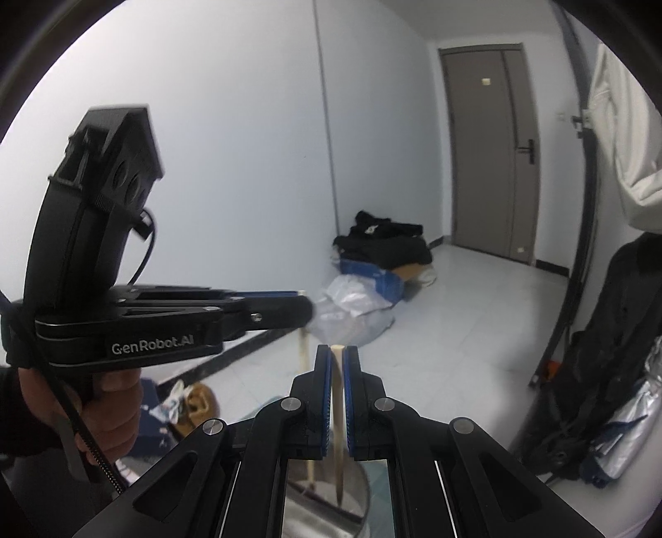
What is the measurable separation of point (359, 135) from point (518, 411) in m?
1.558

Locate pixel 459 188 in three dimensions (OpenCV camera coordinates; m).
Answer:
(1.136, -0.928, 2.076)

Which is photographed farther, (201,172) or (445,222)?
(445,222)

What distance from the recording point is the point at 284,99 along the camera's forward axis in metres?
0.905

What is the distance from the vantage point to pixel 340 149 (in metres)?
1.219

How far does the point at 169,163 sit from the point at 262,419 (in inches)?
38.97

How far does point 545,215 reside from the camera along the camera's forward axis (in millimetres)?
1541

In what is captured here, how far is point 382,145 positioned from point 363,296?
38.82 inches

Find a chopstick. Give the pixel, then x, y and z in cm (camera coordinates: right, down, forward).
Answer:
(338, 422), at (0.0, 6.7, 11.4)

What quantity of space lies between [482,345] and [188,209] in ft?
4.569

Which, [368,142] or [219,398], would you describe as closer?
[219,398]

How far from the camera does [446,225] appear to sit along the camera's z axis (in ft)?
7.534

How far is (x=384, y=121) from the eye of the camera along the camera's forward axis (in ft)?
4.555

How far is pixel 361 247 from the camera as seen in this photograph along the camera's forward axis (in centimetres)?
122.6

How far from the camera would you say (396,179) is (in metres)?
1.623

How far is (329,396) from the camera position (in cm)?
8.5

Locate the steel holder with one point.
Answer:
[327,505]

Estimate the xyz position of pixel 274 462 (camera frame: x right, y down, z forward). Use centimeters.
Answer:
(-1.6, 4.5, 5.3)

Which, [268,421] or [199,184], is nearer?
[268,421]
